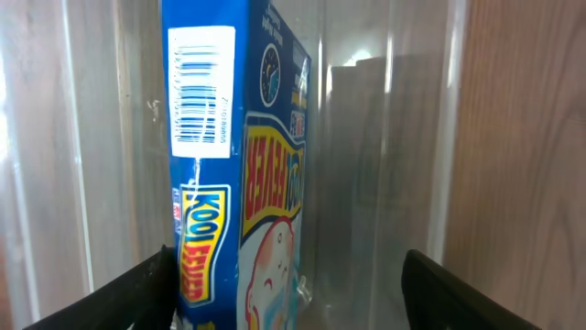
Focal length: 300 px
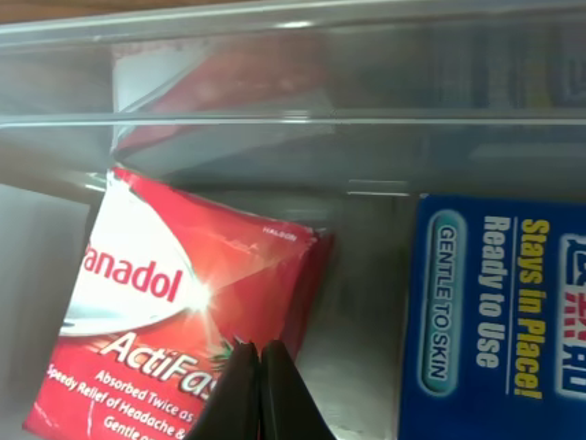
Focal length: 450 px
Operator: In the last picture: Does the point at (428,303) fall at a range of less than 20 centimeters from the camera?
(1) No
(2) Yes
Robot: 2
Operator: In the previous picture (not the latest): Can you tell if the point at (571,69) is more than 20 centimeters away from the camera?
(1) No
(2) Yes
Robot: 2
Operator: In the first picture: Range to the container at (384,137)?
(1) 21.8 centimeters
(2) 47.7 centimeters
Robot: 1
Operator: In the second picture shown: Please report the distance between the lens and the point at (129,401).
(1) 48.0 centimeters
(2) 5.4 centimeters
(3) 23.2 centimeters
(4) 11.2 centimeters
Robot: 4
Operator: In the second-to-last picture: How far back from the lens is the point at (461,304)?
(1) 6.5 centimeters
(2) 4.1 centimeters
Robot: 1
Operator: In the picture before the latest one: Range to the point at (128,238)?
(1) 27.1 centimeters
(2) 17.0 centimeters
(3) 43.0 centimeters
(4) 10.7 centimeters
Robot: 2
